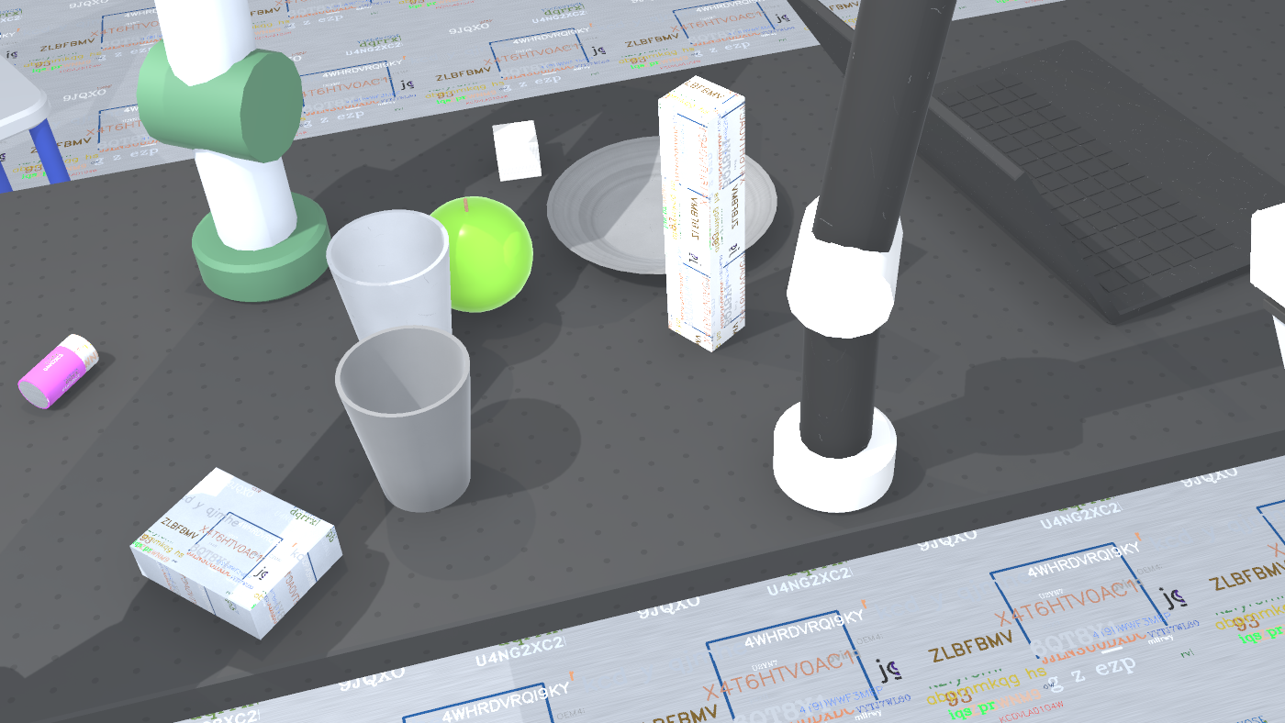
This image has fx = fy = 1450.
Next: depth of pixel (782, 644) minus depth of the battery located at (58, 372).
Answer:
Approx. 83.8 cm.
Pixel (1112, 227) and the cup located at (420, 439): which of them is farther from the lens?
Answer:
Pixel (1112, 227).
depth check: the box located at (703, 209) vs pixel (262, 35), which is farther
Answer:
Pixel (262, 35).
